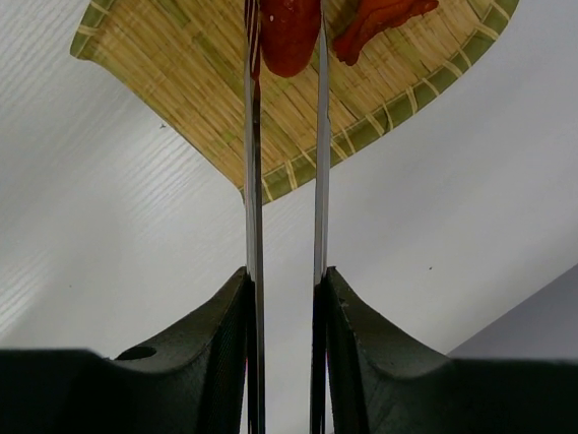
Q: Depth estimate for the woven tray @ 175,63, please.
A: 204 mm
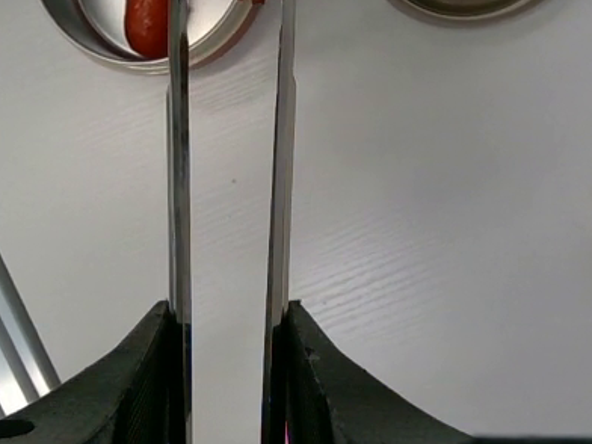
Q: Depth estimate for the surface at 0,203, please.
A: 348 mm
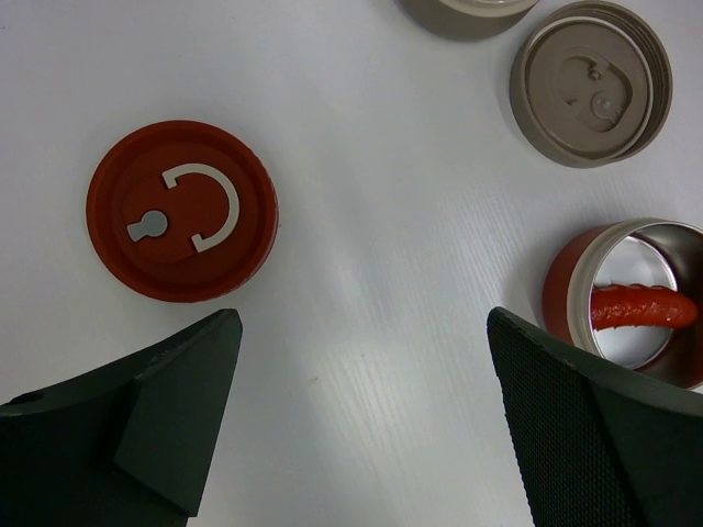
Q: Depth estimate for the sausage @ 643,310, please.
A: 282 mm
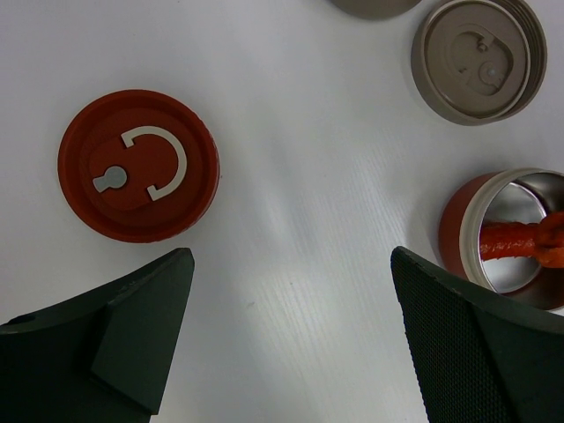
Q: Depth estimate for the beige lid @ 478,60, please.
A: 302 mm
